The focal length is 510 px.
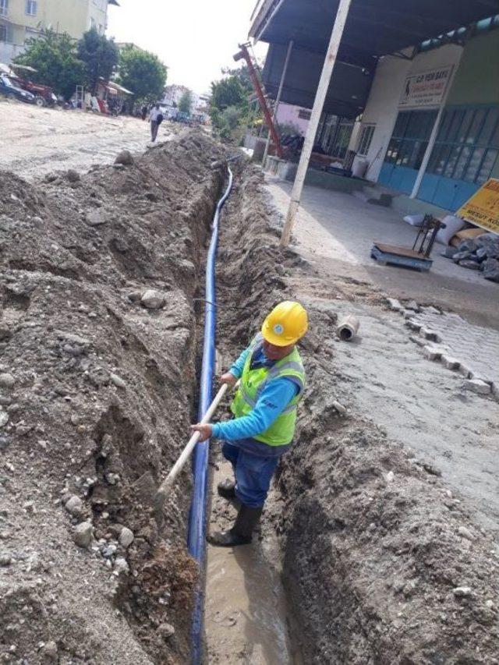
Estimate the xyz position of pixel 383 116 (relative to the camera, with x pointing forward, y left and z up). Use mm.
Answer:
(21203, -5560, 8980)

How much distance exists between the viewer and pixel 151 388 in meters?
4.08

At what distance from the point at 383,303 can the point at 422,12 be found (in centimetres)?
1252

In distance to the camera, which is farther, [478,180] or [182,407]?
[478,180]

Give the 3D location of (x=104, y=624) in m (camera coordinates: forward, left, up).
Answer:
(2.20, 0.63, -1.26)

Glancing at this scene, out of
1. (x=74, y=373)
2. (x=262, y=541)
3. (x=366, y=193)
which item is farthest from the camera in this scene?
(x=366, y=193)

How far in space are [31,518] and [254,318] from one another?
4.53 m

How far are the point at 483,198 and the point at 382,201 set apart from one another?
658 cm

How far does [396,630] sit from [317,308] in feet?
13.4

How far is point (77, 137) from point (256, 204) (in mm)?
9837

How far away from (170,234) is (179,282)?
5.01 feet

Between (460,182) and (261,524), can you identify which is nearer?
(261,524)

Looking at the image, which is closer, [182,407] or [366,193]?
[182,407]

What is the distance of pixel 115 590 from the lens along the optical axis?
242cm

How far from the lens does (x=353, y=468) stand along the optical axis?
12.0 ft

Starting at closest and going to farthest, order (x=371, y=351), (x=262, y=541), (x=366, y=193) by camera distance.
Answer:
(x=262, y=541)
(x=371, y=351)
(x=366, y=193)

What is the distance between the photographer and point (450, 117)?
15.4 meters

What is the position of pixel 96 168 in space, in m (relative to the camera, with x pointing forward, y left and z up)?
(10.23, 3.07, 3.30)

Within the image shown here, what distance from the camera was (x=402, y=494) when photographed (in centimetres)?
329

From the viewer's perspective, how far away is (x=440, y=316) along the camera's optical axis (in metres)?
7.17

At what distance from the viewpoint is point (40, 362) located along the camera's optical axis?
304 centimetres

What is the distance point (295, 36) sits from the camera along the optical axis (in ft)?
66.4

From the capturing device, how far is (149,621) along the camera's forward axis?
2.70 m
